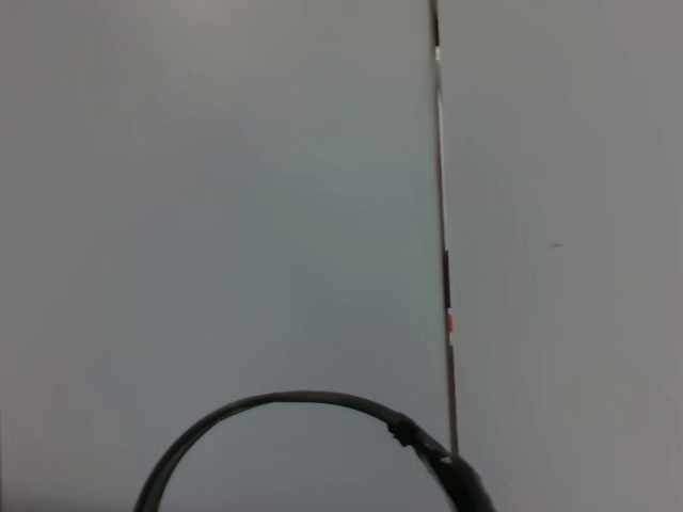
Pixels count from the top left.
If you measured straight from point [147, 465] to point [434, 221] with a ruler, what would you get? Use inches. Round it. About 12 in.
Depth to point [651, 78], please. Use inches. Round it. I'd estimate 17 in.
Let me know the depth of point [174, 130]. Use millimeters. Estimated at 517 mm.
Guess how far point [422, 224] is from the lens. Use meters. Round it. Close to 0.47 m.
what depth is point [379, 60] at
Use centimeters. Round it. Estimated at 48 cm.
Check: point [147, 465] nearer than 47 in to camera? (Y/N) Y
